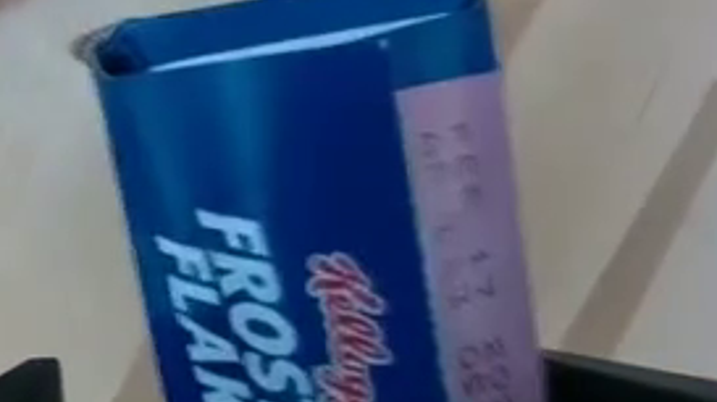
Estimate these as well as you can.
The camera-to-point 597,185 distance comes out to 21 cm.
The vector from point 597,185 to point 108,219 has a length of 12 cm.
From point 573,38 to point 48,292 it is 14 cm.
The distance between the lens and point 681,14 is 21 cm.
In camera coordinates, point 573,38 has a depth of 21 cm.
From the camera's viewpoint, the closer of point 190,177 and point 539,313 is point 190,177.
